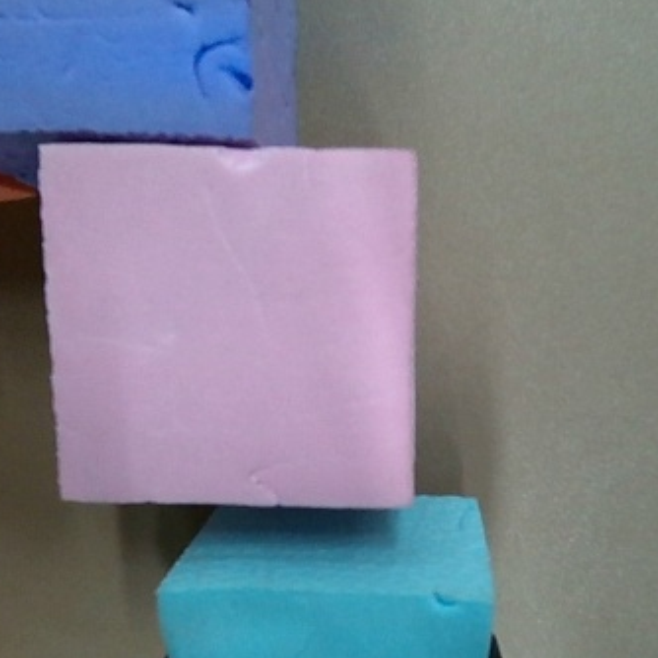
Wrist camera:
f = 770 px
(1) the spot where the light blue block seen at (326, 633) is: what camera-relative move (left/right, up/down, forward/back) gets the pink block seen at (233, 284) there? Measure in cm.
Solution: right by 1.4 centimetres / down by 5.6 centimetres / forward by 0.2 centimetres
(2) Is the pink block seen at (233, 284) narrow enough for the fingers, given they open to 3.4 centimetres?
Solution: no
